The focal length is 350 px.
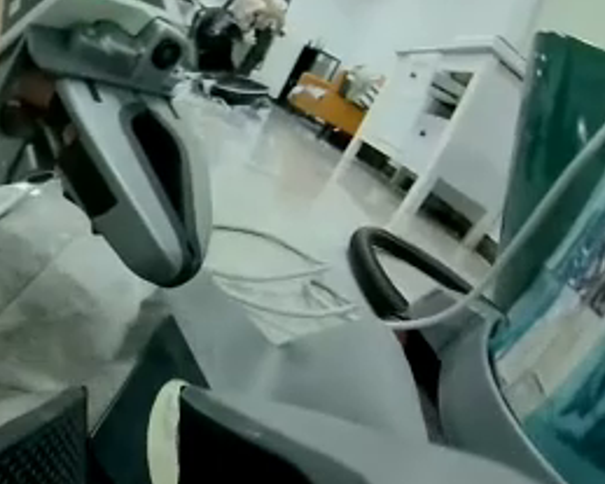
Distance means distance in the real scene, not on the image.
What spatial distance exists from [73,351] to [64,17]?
190 mm

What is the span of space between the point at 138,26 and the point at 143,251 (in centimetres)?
12.2

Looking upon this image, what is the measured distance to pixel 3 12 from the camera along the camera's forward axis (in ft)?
0.361

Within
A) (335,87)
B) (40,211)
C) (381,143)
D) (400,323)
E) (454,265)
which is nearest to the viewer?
(40,211)

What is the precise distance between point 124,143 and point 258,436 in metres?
0.125

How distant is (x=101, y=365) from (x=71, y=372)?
0.021 meters

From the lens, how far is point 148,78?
0.167m

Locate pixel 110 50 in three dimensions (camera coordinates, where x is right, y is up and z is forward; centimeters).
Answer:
(-8.4, 9.4, 13.6)

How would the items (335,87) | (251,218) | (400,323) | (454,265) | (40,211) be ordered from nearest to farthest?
(40,211) < (400,323) < (251,218) < (454,265) < (335,87)

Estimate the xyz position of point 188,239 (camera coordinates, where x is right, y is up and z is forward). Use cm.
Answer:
(-4.9, 0.1, 15.2)

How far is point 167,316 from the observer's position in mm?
253

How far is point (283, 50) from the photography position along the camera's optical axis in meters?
5.262

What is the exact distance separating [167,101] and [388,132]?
2.008 meters

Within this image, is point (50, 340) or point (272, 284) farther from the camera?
point (272, 284)

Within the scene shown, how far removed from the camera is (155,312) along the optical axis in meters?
0.254

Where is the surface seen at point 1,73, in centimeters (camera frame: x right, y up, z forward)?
(-13.4, 8.2, 11.1)

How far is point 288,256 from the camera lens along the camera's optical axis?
0.484m

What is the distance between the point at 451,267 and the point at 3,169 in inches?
45.65

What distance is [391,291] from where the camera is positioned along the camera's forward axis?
0.494 metres

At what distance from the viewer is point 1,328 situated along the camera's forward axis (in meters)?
0.153

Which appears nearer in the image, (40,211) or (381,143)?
(40,211)

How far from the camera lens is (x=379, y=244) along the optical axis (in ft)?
2.483

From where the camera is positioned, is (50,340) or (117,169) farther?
(50,340)
